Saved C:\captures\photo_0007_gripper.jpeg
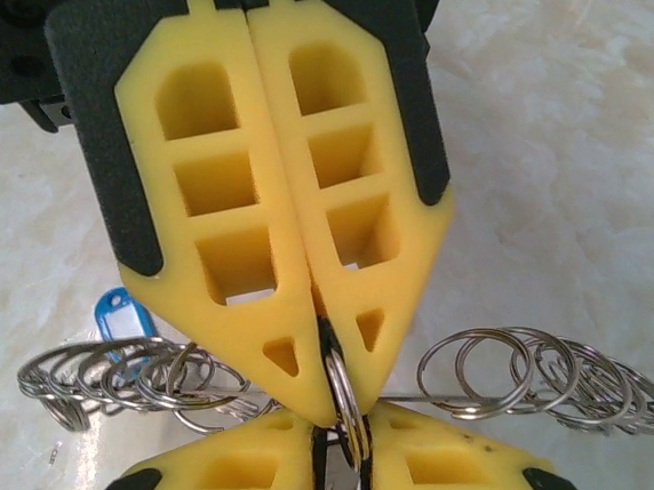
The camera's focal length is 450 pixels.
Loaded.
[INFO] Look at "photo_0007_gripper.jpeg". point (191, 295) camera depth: 6.3 cm
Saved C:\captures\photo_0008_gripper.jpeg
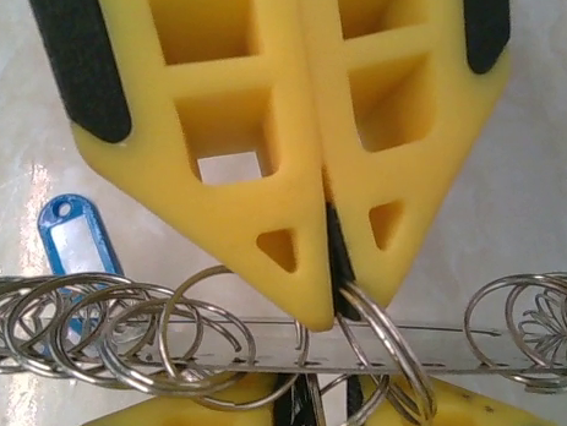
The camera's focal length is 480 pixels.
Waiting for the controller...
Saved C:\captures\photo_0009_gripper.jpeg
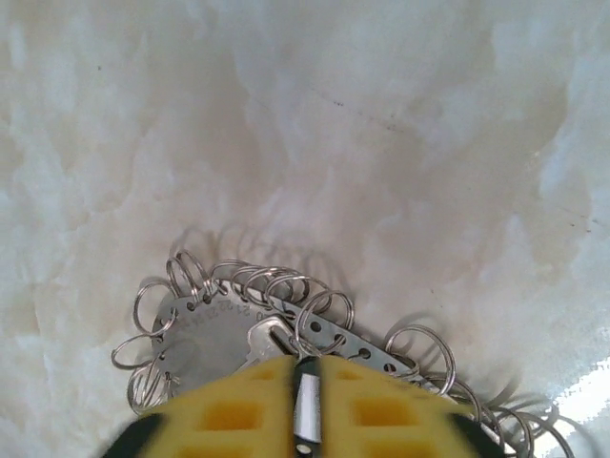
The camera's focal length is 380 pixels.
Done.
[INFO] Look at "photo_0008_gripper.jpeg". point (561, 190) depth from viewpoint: 20.6 cm
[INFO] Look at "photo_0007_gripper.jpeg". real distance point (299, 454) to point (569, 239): 22.6 cm
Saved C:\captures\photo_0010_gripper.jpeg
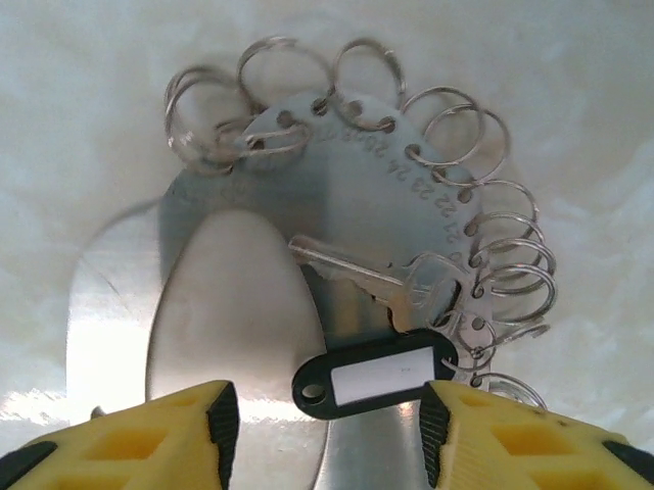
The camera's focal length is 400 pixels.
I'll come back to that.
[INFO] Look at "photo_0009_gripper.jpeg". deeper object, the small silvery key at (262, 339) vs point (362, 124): the small silvery key at (262, 339)
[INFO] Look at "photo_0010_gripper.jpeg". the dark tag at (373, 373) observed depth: 11.6 cm
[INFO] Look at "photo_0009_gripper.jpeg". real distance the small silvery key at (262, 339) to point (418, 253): 6.6 cm
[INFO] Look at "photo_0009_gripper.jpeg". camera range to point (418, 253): 11.6 cm
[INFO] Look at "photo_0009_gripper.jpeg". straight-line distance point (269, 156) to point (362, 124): 3.4 cm
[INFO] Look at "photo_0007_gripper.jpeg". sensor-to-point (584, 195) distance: 25.8 cm
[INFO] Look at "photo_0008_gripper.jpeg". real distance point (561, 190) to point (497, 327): 7.0 cm
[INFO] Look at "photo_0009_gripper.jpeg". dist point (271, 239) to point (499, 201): 7.5 cm
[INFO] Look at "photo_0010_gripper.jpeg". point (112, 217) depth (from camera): 10.3 cm
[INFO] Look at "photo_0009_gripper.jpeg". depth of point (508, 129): 9.9 cm
